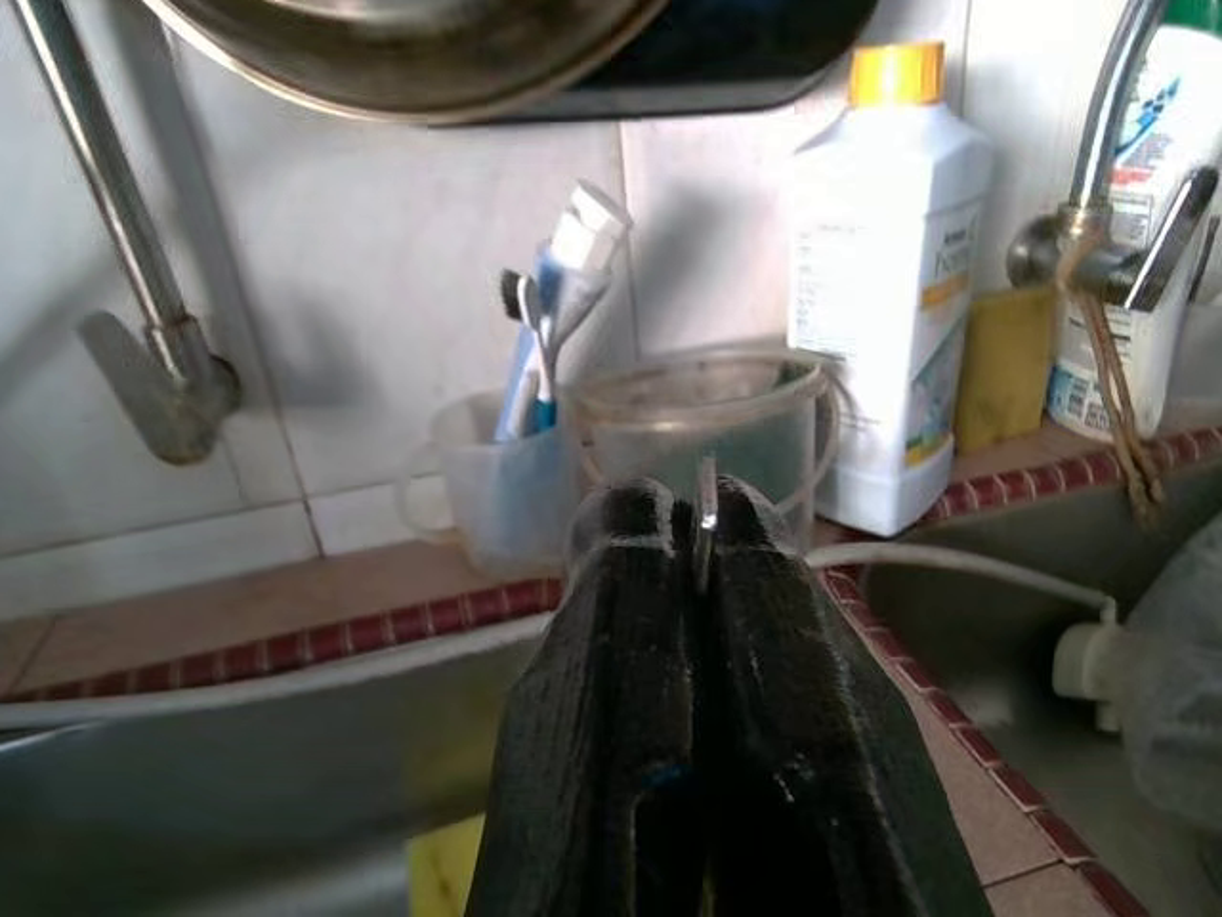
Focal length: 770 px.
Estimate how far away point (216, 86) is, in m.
0.327
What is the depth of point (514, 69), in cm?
31.1
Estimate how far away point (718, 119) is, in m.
0.395
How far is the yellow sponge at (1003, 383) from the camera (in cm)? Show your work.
Physical size: about 9.5 cm
Edge pixels: (996, 443), (1016, 291)
Size in the image = sqrt((1016 - 996)^2 + (443 - 291)^2) = 153 px
Distance = focal length * physical size / size in the image = 770 * 9.5 / 153 = 47.8 cm
